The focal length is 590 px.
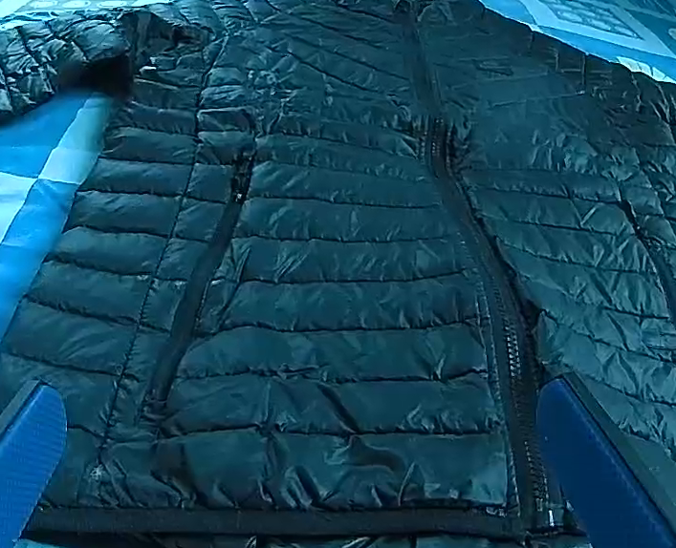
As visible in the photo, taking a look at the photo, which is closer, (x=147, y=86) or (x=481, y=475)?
(x=481, y=475)

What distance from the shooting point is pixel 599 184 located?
448 millimetres

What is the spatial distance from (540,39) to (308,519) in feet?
2.130

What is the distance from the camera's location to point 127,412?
0.801 feet

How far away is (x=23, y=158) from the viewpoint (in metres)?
0.401

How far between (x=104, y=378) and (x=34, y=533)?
82 millimetres

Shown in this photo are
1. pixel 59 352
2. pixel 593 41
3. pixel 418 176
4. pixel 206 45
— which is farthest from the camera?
pixel 593 41

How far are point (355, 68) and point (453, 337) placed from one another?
1.107ft

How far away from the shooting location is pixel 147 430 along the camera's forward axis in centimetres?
23.8

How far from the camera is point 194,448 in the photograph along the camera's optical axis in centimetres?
22.6

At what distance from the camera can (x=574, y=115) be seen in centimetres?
53.0

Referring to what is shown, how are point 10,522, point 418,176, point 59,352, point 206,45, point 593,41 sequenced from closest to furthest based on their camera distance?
point 10,522
point 59,352
point 418,176
point 206,45
point 593,41

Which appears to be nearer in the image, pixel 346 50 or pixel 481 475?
pixel 481 475

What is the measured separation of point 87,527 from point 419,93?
17.89 inches

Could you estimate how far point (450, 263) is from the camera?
0.338 m

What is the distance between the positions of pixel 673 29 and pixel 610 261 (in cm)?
74.4

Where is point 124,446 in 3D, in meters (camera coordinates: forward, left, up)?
(0.226, 0.088, -0.073)

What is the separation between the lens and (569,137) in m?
0.497

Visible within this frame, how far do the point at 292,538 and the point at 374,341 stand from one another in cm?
11.3

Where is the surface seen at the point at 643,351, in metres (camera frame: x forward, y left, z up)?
(0.332, -0.192, -0.052)

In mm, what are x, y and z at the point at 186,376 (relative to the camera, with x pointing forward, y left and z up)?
(265, 70, -49)

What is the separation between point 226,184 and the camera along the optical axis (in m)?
0.385

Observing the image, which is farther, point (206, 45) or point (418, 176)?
point (206, 45)
